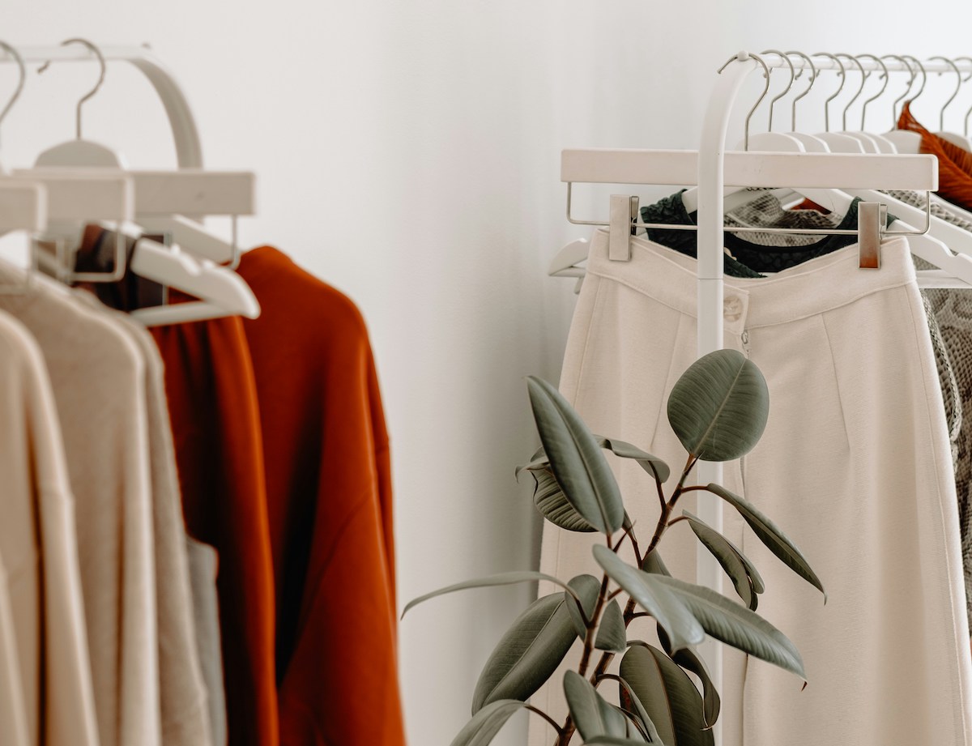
(1) Distance, the plant leaf at <487, 584> to point <670, 300>? Use a full sentence.
Solution: The segment joining the plant leaf at <487, 584> and point <670, 300> has a length of 0.46 metres.
(2) From this vantage point, how far off is the dark green garment at <737, 244>? Use a full sentence.
Solution: The estimated depth of the dark green garment at <737, 244> from the camera is 1.91 metres.
(3) Quick one: point <670, 300> or point <217, 476>, which is farther out from the camera? Use a full sentence.
Solution: Of point <217, 476> and point <670, 300>, the one sitting further away is point <670, 300>.
